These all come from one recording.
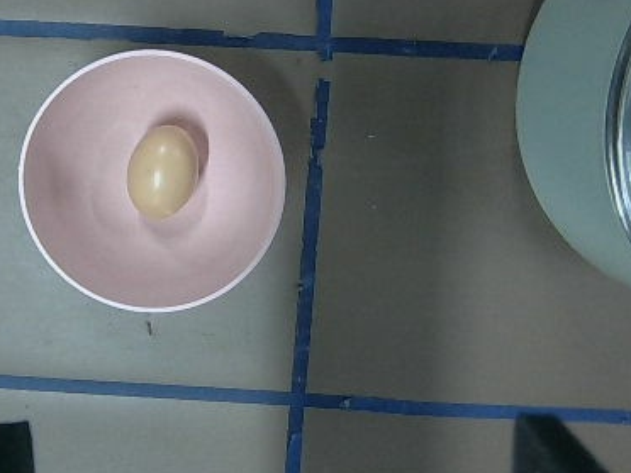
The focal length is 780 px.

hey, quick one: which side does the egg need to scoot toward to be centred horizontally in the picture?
right
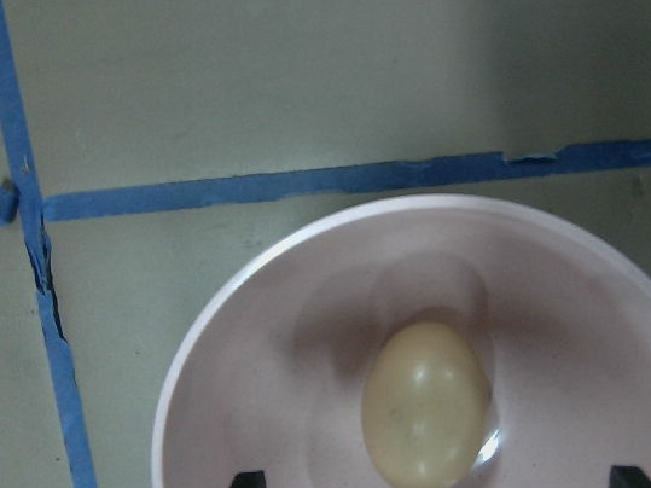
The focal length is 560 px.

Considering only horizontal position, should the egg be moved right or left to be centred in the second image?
left
